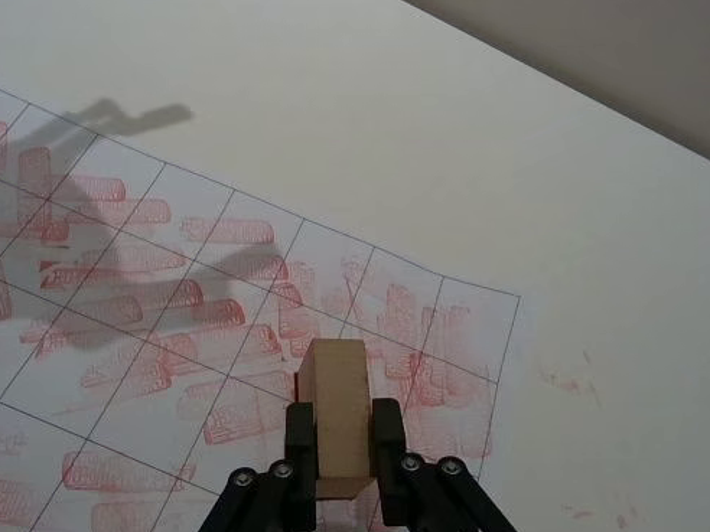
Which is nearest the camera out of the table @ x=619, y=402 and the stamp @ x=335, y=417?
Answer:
The stamp.
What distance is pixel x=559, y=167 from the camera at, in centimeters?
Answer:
29 cm.
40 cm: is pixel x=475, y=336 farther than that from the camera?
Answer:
Nope.
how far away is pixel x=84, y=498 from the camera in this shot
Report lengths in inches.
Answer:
7 in.
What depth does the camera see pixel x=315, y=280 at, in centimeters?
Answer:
23 cm.
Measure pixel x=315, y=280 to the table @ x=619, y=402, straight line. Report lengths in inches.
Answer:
5 in.
